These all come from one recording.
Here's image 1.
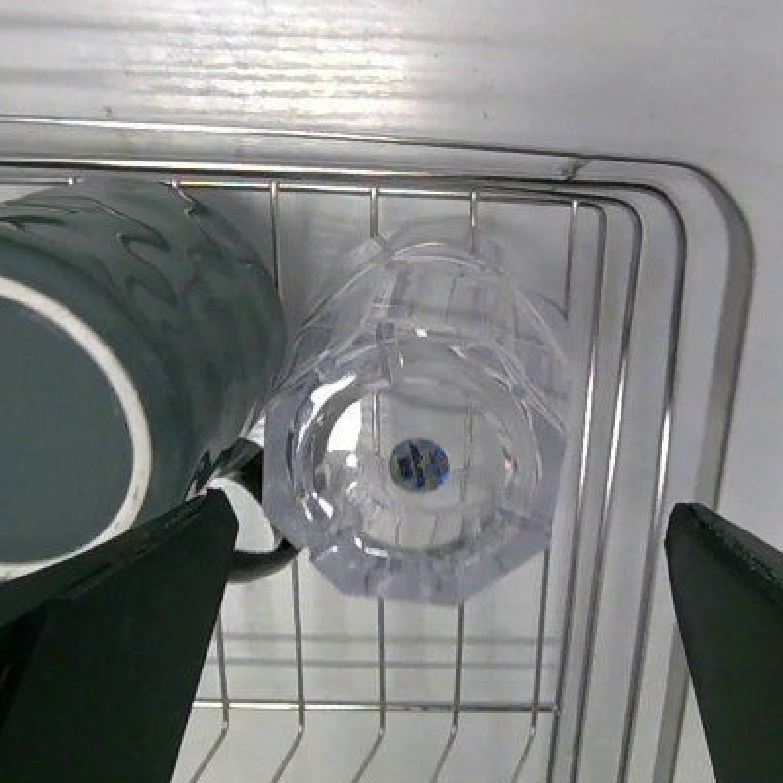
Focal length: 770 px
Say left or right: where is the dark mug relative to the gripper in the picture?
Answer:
Left
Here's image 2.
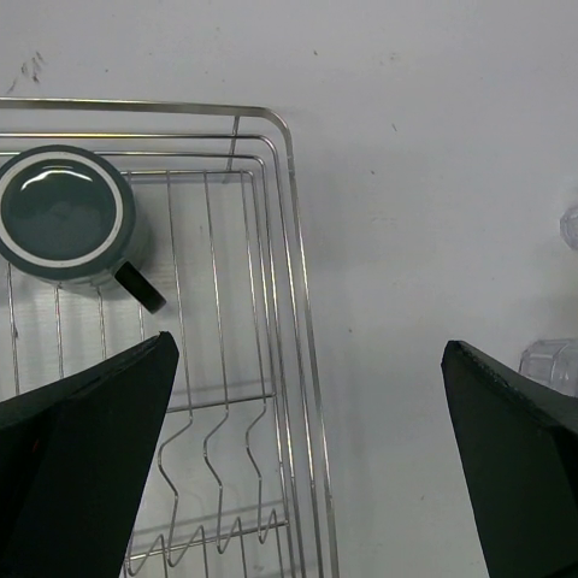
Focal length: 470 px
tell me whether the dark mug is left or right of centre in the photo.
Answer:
Left
